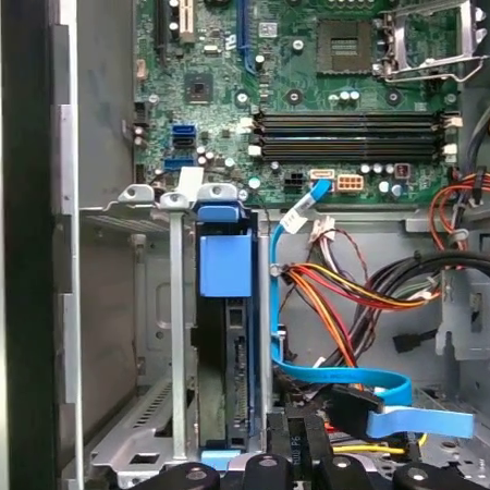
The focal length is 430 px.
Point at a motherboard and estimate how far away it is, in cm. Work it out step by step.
Position in the image: (264, 93)
Opposite edges: (135, 103), (457, 103)
Span in the image = 457 - 135 = 322 px
Real span ≈ 24.1 cm
Distance = focal length · real span / span in the image = 430 · 24.1 / 322 = 32.2 cm
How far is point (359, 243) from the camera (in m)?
0.336
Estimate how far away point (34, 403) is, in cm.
16.7
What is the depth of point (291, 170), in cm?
32.3
